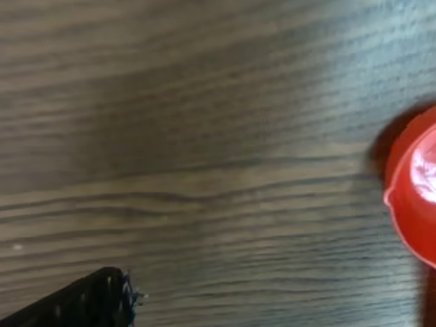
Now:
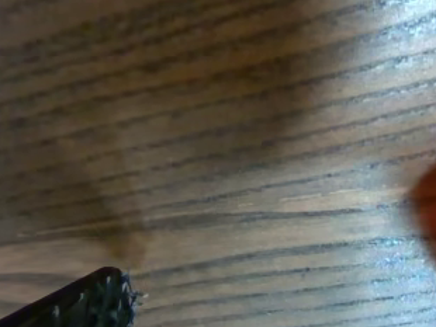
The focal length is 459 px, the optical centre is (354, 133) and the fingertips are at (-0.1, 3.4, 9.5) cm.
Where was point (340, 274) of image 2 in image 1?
[332, 198]
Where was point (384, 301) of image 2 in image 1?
[358, 218]
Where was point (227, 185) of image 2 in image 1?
[268, 141]
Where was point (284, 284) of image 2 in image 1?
[299, 204]
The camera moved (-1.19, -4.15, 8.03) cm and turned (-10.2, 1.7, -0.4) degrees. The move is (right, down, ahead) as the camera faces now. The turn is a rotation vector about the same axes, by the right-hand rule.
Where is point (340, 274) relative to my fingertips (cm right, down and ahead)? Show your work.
Match in image 1: (332, 198)
Lens distortion: small
Without the rotation = (332, 198) rotated by (10.2, -1.7, 0.4) degrees = (318, 116)
Shift in y = 116 - 274 = -158 px
Pixels from centre = 116 - 133 = -17 px
Depth = (focal length · move down - pixels from centre · move ahead) / shift = (459 · (-4.15) - (-17) · 8.03) / (-158) = (-1904.85 - (-136.51)) / (-158) = -1768.34 / (-158) = 11.2 cm
Right of the camera = (x - centre x) · depth / focal length = (340 - 354) · 11.2 / 459 = -0.3 cm
Down from the camera = (y - centre y) · depth / focal length = (274 - 133) · 11.2 / 459 = 3.4 cm
From the fingertips = (right, down, depth) - fingertips = (-0.3, 3.4, 11.2) - (-0.1, 3.4, 9.5) = (-0.2, 0.0, 1.7) cm
Between the fingers? maybe
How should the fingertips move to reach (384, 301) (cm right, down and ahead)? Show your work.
Match in image 1: (358, 218)
Lens distortion: small
Without the rotation = (358, 218) rotated by (10.2, -1.7, 0.4) degrees = (344, 135)
Shift in y = 135 - 301 = -166 px
Pixels from centre = 135 - 133 = 2 px
Depth = (focal length · move down - pixels from centre · move ahead) / shift = (459 · (-4.15) - 2 · 8.03) / (-166) = (-1904.85 - 16.06) / (-166) = -1920.91 / (-166) = 11.6 cm
Right of the camera = (x - centre x) · depth / focal length = (384 - 354) · 11.6 / 459 = 0.8 cm
Down from the camera = (y - centre y) · depth / focal length = (301 - 133) · 11.6 / 459 = 4.2 cm
From the fingertips = (right, down, depth) - fingertips = (0.8, 4.2, 11.6) - (-0.1, 3.4, 9.5) = (0.9, 0.8, 2.1) cm
Between the fingers? maybe
